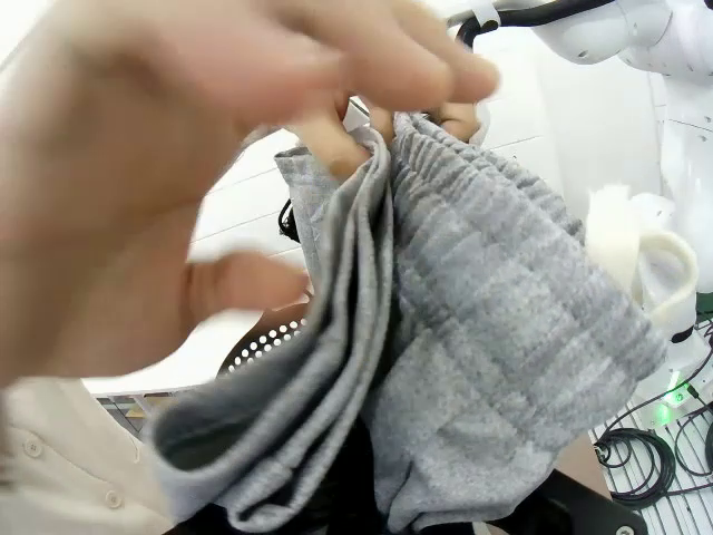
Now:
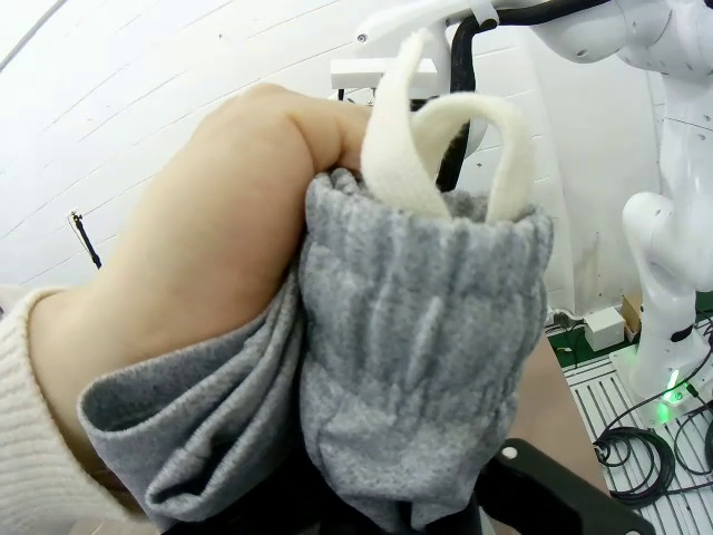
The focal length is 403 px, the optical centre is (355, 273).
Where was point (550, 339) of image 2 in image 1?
hidden
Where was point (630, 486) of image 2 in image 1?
[630, 487]
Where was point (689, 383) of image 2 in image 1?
[689, 385]
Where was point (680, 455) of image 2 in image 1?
[680, 456]
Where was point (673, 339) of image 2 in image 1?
[674, 340]
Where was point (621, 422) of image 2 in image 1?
[621, 424]
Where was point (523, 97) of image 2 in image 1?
[524, 99]
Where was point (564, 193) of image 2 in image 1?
[565, 194]
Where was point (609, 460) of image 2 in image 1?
[610, 461]
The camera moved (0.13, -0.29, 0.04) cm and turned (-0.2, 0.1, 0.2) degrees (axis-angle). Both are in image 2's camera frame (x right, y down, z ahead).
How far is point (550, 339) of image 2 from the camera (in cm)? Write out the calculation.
Same point in image 1: hidden, so can't triangulate
Depth by eye ≈ 168.7 cm
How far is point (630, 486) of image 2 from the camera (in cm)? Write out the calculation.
Same point in image 1: (630, 487)
Lens distortion: too large to triangulate
Depth by eye ≈ 52.0 cm
